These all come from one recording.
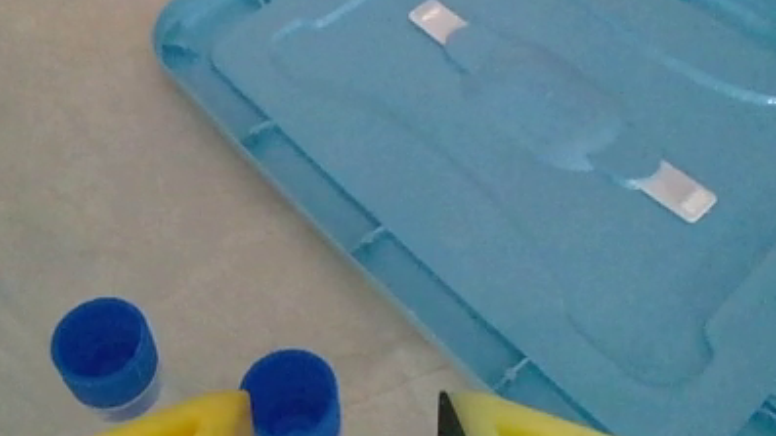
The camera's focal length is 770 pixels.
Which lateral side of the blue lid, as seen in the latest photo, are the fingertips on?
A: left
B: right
A
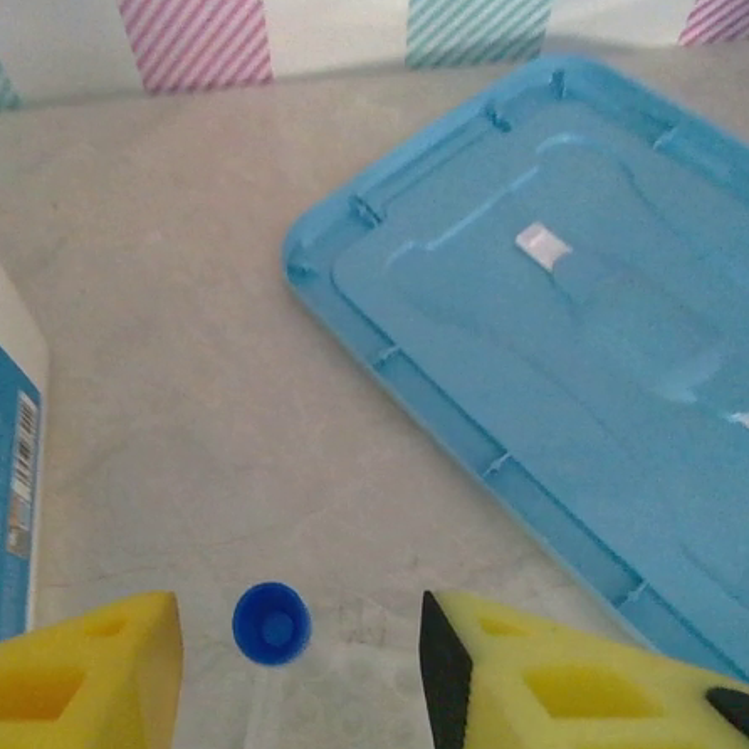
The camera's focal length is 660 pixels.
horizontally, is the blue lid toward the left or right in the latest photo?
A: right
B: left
A
